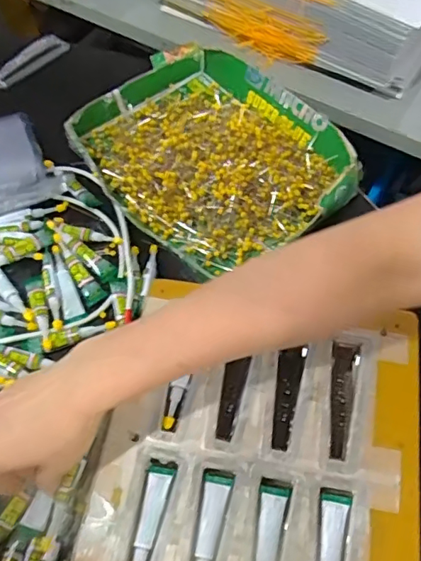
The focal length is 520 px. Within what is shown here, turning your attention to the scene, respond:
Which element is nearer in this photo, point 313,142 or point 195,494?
point 195,494

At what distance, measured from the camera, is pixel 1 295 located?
487 millimetres

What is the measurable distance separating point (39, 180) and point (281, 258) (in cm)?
31.8

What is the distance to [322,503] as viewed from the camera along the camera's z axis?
362mm

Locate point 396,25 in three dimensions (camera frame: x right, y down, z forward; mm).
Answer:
(197, -270, 542)

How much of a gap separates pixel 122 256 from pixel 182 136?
0.465 ft

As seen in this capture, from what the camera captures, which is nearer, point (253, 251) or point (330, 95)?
point (253, 251)

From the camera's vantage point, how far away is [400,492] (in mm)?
360

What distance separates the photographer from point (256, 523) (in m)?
0.356

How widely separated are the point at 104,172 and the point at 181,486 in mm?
317

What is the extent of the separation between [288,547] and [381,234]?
215 millimetres

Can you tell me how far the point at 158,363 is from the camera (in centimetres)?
32.1

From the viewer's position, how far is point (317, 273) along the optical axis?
0.316m

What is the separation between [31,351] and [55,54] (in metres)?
0.378

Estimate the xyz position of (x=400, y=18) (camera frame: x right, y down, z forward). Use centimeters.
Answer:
(20.2, -27.8, 54.4)

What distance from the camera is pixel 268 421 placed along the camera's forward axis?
0.389 m

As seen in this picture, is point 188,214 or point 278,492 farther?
point 188,214

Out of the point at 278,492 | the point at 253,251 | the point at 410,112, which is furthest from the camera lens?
the point at 410,112

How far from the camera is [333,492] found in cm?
36.4

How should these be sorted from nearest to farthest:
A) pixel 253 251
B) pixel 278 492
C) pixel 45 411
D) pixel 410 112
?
pixel 45 411 < pixel 278 492 < pixel 253 251 < pixel 410 112

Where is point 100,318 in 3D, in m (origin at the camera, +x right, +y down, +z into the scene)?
(-0.098, 0.034, 0.477)

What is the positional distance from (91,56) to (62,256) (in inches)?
11.95

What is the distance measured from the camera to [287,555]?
34.5cm
